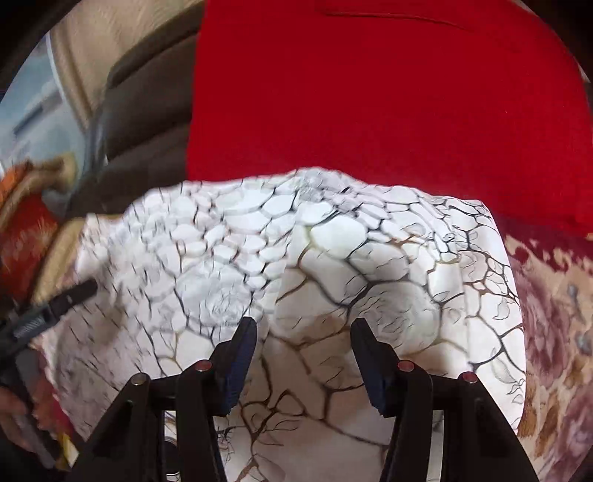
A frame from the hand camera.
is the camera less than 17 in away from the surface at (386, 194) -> yes
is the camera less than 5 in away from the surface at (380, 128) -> no
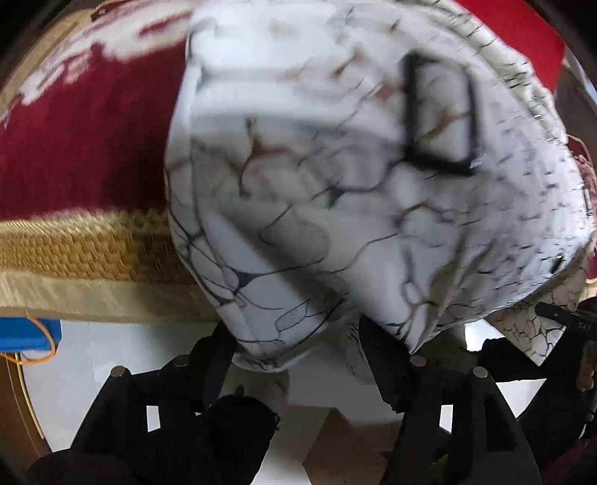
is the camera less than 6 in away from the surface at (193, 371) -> yes
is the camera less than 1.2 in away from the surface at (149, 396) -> no
